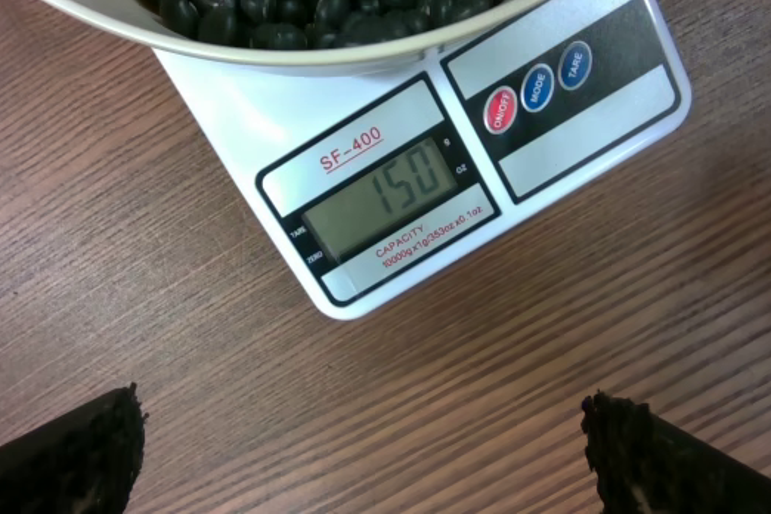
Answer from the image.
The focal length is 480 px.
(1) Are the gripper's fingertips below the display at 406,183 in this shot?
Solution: Yep.
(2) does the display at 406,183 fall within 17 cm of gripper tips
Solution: Yep.
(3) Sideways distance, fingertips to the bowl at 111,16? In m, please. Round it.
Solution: 0.04 m to the left.
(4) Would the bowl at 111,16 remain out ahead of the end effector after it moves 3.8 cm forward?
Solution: Nope.
